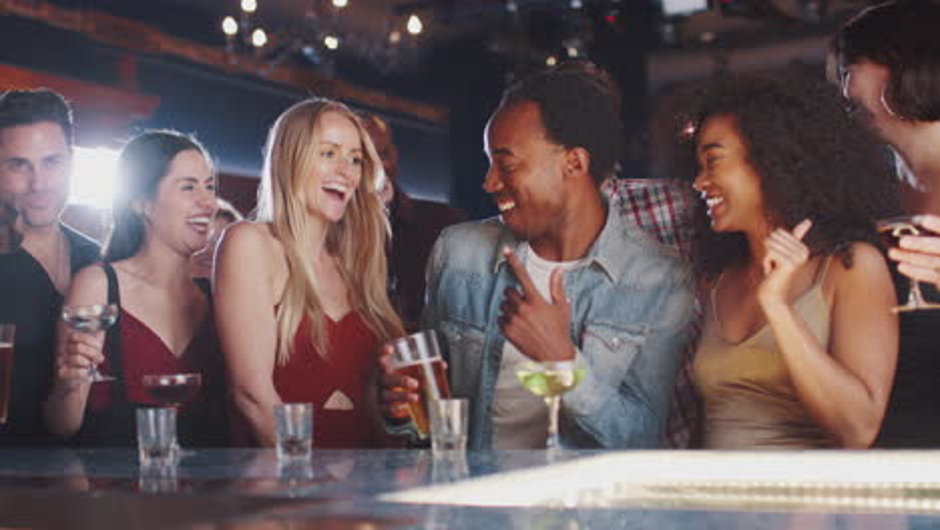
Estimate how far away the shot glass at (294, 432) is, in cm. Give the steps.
Edges: (293, 403), (295, 460)
Real size ≈ 11.5 cm
Size in the image = √((295 - 293)² + (460 - 403)²) = 57 px
Focal length ≈ 1120 px
Depth = focal length × real size / size in the image = 1120 × 11.5 / 57 = 226.0 cm
